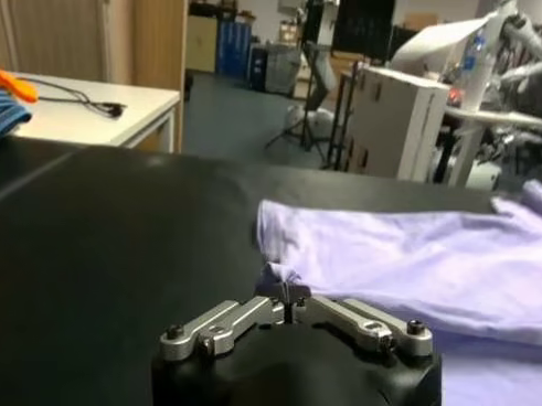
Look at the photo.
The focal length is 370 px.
What distance separates pixel (320, 119) from the camera? 140 inches
So how far away from us is pixel (96, 255) in this picture? 13 inches
Tell me the distance from the camera to pixel (231, 57). 271 inches
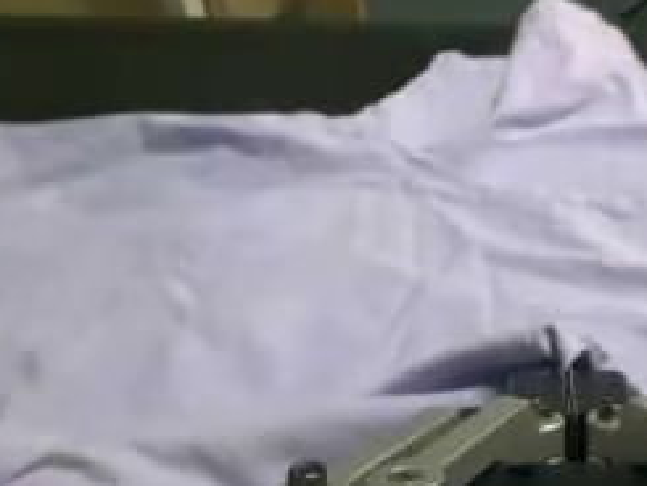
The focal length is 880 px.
What distance separates pixel (289, 265) from the camera? 14 inches
So how far away from us is pixel (25, 199) in this picture? 18 inches
Tell me the distance from the camera to pixel (165, 305). 14 inches
